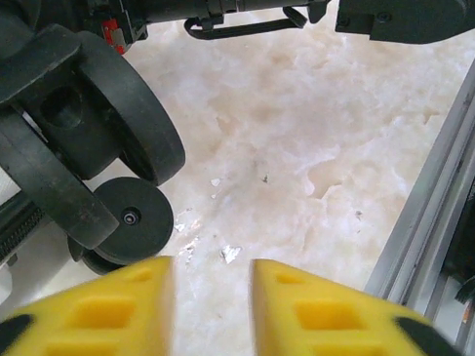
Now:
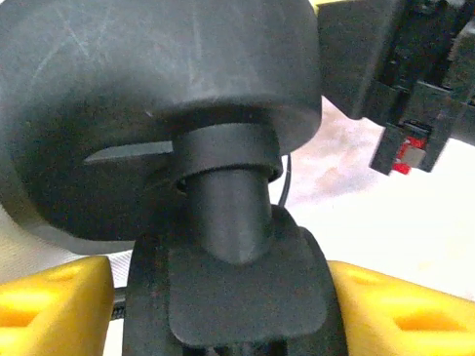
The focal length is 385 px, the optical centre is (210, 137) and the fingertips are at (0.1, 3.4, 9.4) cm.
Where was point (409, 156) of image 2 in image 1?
[116, 39]
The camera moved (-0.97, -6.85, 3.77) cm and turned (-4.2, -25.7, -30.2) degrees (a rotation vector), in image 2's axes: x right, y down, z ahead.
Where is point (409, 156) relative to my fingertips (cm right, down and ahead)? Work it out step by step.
Same point in image 1: (116, 39)
Lens distortion: small
Corrected for the turn = (116, 39) rotated by (4.2, 25.7, 30.2) degrees = (357, 17)
Disparity in y = 17 - 156 = -139 px
Pixels from centre = 17 - 137 = -120 px
Depth = (focal length · move down - pixels from centre · move ahead) / disparity = (385 · (-6.85) - (-120) · 3.77) / (-139) = (-2637.25 - (-452.4)) / (-139) = -2184.85 / (-139) = 15.7 cm
Right of the camera = (x - centre x) · depth / focal length = (409 - 210) · 15.7 / 385 = 8.1 cm
Down from the camera = (y - centre y) · depth / focal length = (156 - 137) · 15.7 / 385 = 0.8 cm
From the fingertips = (right, down, depth) - fingertips = (8.1, 0.8, 15.7) - (0.1, 3.4, 9.4) = (8.0, -2.6, 6.3) cm
Is that point where the fingertips would close? no
